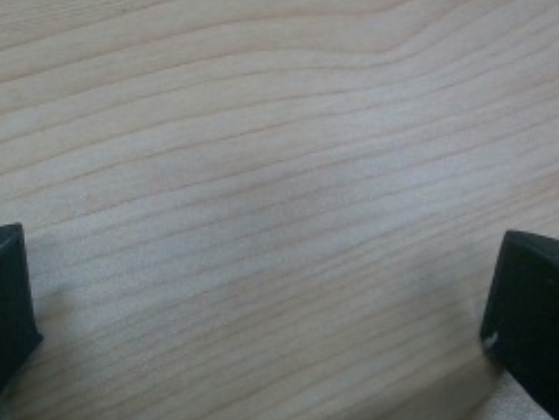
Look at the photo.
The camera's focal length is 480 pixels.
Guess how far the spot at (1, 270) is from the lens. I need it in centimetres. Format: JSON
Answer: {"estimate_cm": 6.9}
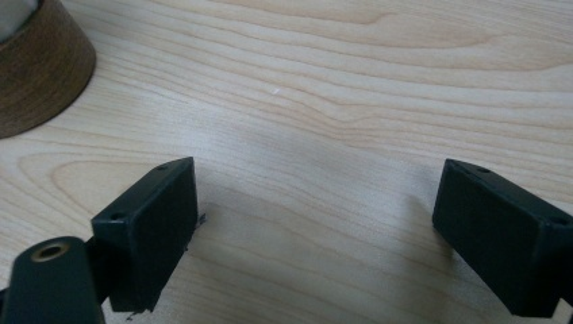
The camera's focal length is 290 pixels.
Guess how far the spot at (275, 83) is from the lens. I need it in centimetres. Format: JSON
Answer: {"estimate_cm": 13.0}
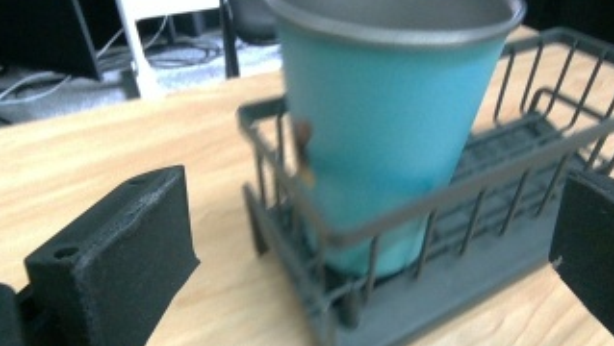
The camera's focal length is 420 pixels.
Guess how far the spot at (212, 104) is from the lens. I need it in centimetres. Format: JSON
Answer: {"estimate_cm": 40.2}
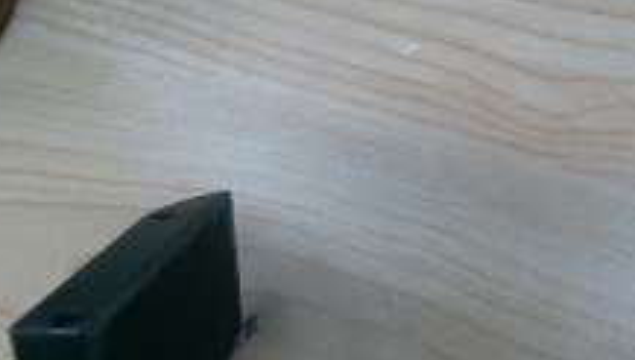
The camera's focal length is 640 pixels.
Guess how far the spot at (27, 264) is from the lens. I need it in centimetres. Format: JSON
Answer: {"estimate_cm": 11.7}
